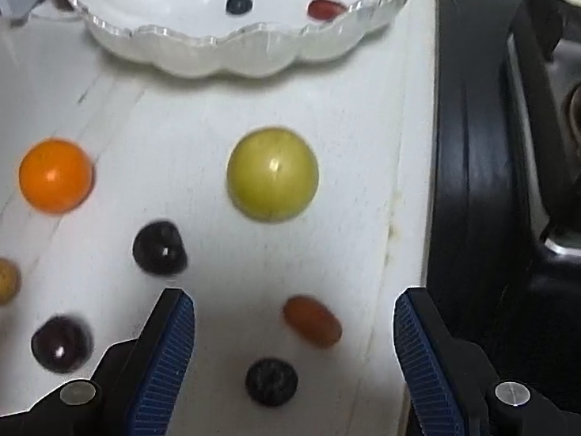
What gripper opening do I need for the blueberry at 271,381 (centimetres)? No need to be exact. 2
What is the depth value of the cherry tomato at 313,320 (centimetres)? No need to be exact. 21
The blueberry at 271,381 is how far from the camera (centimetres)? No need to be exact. 19
